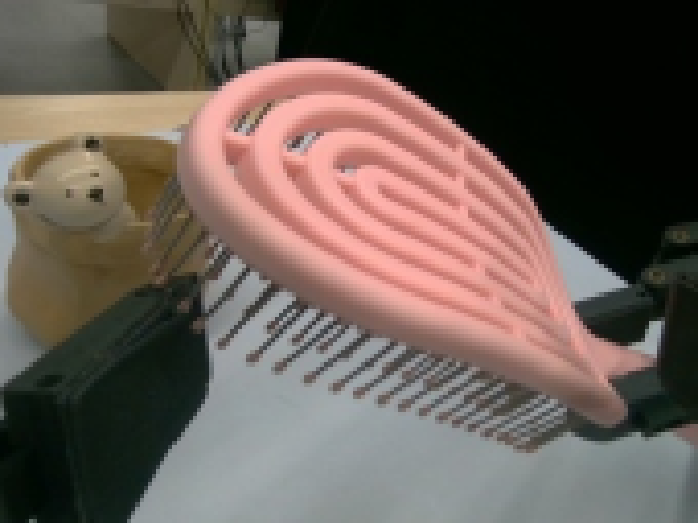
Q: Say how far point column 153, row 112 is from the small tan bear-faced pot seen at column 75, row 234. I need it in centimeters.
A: ~29.4 cm
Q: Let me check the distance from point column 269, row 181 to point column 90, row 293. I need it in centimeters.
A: It comes to 15.4 cm.
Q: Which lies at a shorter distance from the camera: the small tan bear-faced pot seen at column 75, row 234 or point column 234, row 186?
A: Should be point column 234, row 186.
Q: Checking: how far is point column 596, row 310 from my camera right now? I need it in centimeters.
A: I'd estimate 15.1 cm.
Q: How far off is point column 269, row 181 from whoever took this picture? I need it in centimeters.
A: Close to 7.5 cm.
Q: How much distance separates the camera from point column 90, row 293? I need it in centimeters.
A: Maybe 19.7 cm.
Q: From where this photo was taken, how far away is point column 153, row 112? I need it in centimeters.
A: Maybe 43.4 cm.
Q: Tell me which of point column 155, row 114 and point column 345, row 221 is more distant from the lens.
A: It's point column 155, row 114.
